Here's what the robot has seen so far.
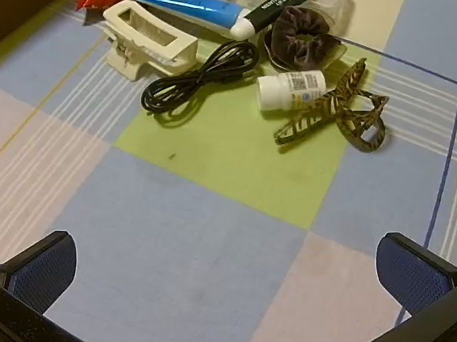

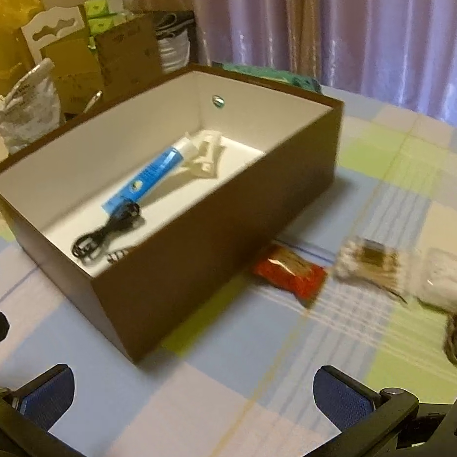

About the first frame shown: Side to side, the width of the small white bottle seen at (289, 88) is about 2.7 centimeters.
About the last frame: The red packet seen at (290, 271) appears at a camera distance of 32.4 centimeters.
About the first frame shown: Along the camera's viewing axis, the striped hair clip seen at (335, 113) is 32.5 centimeters out.
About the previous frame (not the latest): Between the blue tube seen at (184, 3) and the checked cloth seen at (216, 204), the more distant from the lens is the blue tube.
